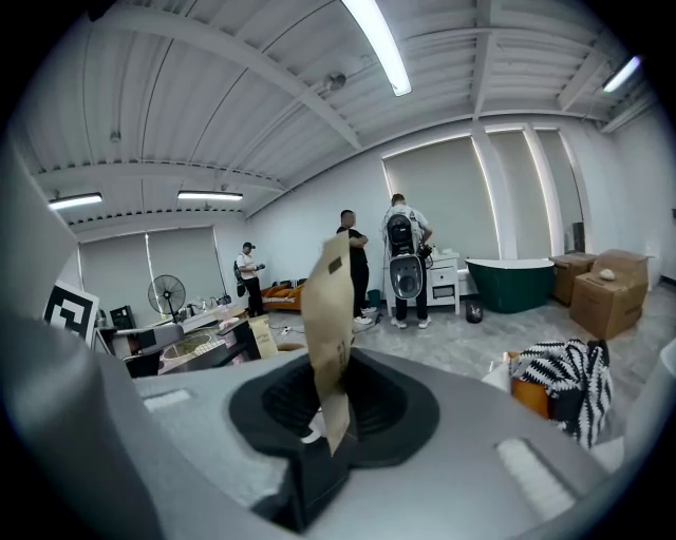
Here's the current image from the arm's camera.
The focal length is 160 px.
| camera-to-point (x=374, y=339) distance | 1.8 m |
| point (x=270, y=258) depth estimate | 4.4 m |
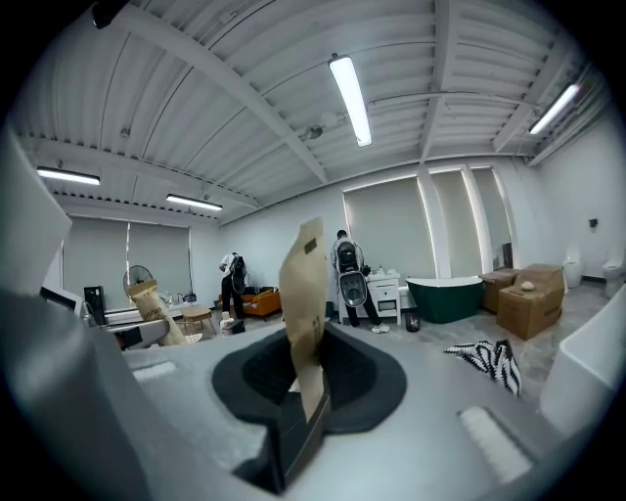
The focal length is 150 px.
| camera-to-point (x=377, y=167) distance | 2.5 m |
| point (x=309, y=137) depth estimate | 1.5 m |
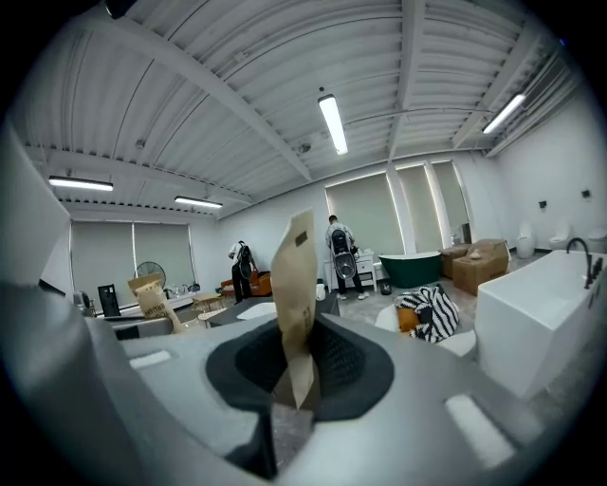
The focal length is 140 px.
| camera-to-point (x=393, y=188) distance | 3.0 m |
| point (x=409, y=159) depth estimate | 2.7 m |
